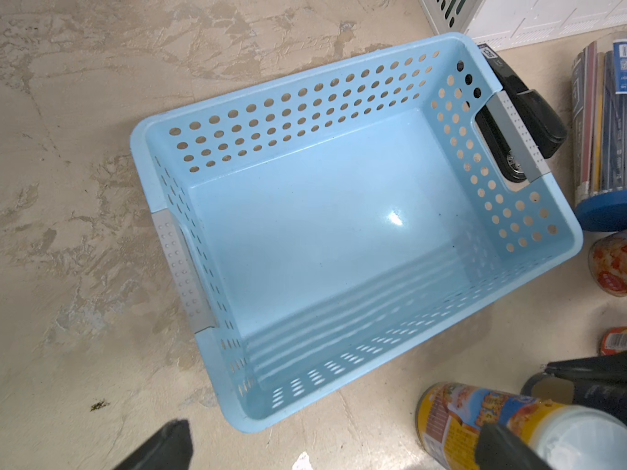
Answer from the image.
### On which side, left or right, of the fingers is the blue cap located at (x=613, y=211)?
right

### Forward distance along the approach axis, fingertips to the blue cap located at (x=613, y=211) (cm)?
23.7

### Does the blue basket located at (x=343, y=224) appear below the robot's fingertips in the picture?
no

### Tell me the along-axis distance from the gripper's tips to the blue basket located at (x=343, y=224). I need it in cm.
22.4

